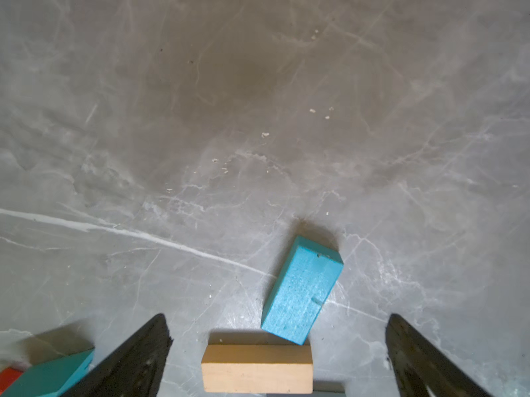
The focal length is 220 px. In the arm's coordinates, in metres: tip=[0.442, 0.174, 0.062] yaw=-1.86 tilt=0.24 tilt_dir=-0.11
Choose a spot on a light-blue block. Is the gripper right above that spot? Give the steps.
Light-blue block: pixel (312, 268)
Going straight down, the gripper lands at: (272, 260)
Offset right in the image ≈ 0.025 m
Offset up in the image ≈ 0.004 m
Image right, in the arm's axes = (cos(yaw), sin(yaw)) = (cos(-1.86), sin(-1.86)) = (-0.285, -0.958)
Image up, in the arm's axes = (-sin(yaw), cos(yaw)) = (0.958, -0.285)
Move = offset right * image right + offset up * image up = 0.025 * (-0.285, -0.958) + 0.004 * (0.958, -0.285) = (-0.003, -0.025) m
Target = tip + move = (0.442, 0.174) + (-0.003, -0.025) = (0.439, 0.149) m
Distance to move = sqrt((-0.003)^2 + (-0.025)^2) = 0.025 m
Lined up (within 0.02 m)? 0.025 >= 0.02, so no
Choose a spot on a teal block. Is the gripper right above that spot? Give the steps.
Teal block: pixel (47, 379)
Going straight down, the gripper lands at: (272, 260)
Offset right in the image ≈ -0.152 m
Offset up in the image ≈ -0.078 m
Image right, in the arm's axes = (cos(yaw), sin(yaw)) = (cos(-1.86), sin(-1.86)) = (-0.285, -0.958)
Image up, in the arm's axes = (-sin(yaw), cos(yaw)) = (0.958, -0.285)
Move = offset right * image right + offset up * image up = -0.152 * (-0.285, -0.958) + (-0.078) * (0.958, -0.285) = (-0.031, 0.168) m
Target = tip + move = (0.442, 0.174) + (-0.031, 0.168) = (0.411, 0.342) m
Distance to move = sqrt((-0.031)^2 + 0.168^2) = 0.171 m
Lined up (within 0.02 m)? 0.171 >= 0.02, so no
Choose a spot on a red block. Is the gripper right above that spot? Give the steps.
Red block: pixel (5, 378)
Going straight down, the gripper lands at: (272, 260)
Offset right in the image ≈ -0.203 m
Offset up in the image ≈ -0.095 m
Image right, in the arm's axes = (cos(yaw), sin(yaw)) = (cos(-1.86), sin(-1.86)) = (-0.285, -0.958)
Image up, in the arm's axes = (-sin(yaw), cos(yaw)) = (0.958, -0.285)
Move = offset right * image right + offset up * image up = -0.203 * (-0.285, -0.958) + (-0.095) * (0.958, -0.285) = (-0.033, 0.222) m
Target = tip + move = (0.442, 0.174) + (-0.033, 0.222) = (0.409, 0.396) m
Distance to move = sqrt((-0.033)^2 + 0.222^2) = 0.224 m
Lined up (within 0.02 m)? 0.224 >= 0.02, so no
